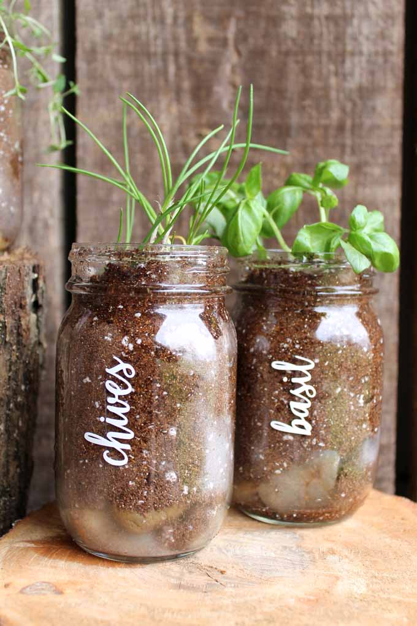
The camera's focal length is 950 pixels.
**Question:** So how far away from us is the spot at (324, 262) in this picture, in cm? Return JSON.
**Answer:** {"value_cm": 43.2}

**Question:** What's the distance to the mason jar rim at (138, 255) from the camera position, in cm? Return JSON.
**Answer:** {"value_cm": 39.6}

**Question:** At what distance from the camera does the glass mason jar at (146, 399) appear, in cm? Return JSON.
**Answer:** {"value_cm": 39.2}

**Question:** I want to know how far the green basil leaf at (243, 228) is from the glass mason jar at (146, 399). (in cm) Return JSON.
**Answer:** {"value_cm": 9.5}

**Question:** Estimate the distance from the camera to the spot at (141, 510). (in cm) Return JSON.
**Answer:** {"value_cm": 39.3}

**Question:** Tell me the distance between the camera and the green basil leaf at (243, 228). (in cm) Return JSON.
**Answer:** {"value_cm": 43.3}

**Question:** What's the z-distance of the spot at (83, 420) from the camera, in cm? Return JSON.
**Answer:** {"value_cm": 39.9}

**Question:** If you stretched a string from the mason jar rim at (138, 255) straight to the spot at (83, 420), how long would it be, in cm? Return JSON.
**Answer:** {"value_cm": 7.4}

